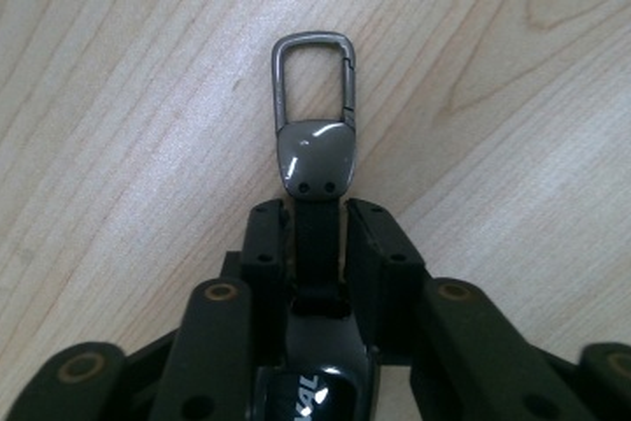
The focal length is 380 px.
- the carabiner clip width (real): 2.0 centimetres
